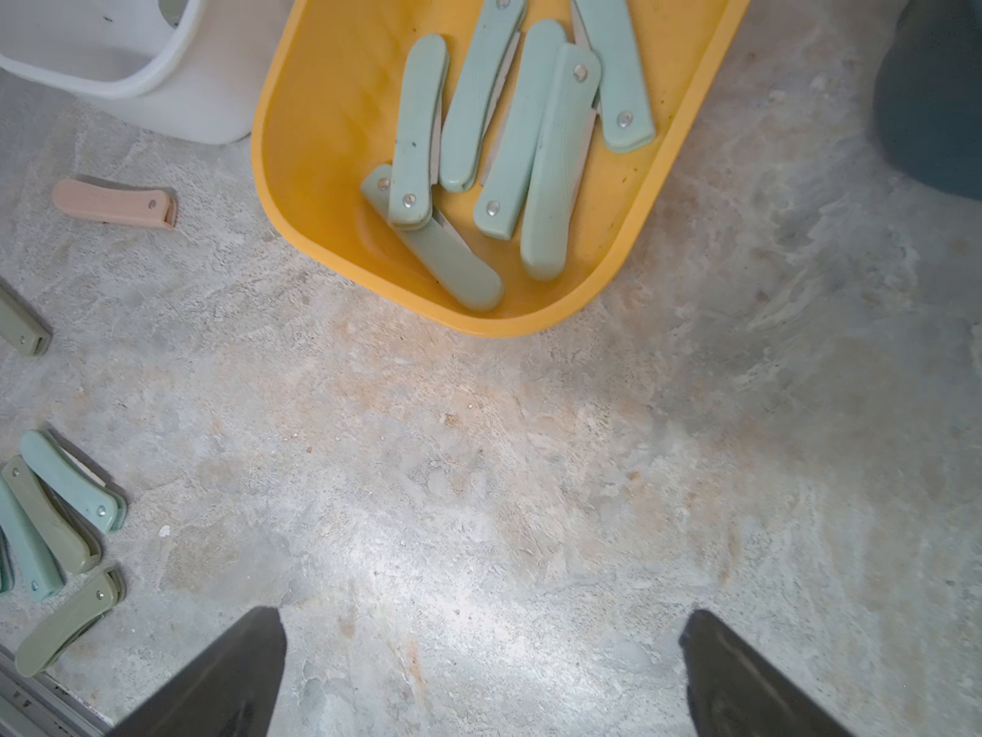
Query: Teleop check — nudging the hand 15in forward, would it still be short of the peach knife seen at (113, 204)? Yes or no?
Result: no
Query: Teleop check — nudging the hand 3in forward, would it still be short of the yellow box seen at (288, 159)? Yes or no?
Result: yes
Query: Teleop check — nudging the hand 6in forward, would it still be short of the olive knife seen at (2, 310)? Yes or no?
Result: yes
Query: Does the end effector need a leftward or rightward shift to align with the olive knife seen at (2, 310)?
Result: left
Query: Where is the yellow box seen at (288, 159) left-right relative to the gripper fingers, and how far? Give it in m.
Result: 0.088m left
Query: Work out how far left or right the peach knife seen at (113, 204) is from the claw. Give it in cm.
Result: 25.0cm left
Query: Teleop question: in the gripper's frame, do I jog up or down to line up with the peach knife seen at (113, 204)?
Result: up
